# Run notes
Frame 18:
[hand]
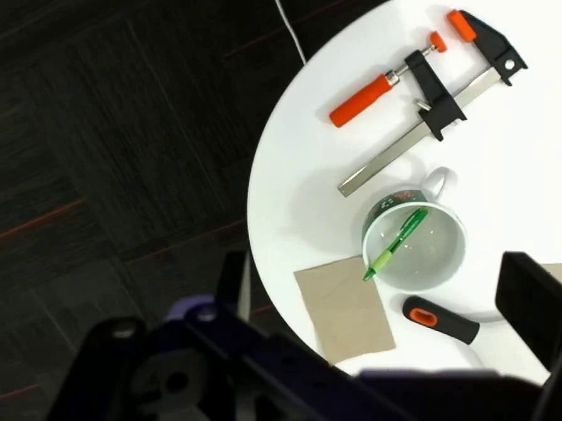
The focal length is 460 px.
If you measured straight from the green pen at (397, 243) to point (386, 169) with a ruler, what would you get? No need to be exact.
About 4 in
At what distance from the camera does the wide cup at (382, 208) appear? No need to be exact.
About 21 in
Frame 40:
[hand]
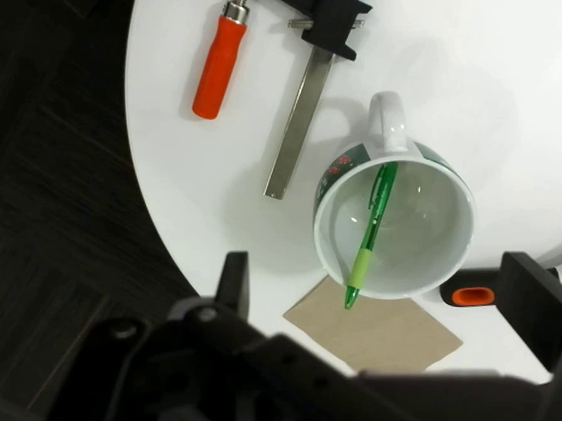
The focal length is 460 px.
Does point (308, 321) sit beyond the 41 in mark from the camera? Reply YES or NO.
NO
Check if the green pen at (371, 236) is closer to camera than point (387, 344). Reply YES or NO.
YES
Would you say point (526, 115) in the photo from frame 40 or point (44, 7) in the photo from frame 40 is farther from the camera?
Point (44, 7) in the photo from frame 40
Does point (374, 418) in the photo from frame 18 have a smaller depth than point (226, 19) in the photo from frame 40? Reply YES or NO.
YES
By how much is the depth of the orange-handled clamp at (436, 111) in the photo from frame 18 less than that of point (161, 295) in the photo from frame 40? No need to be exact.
33 in
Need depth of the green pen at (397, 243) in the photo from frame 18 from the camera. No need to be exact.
About 21 in
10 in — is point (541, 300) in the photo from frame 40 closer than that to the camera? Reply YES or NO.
YES
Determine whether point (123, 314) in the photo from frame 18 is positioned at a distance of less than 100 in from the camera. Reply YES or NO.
YES
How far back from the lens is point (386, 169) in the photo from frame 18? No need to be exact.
About 23 in
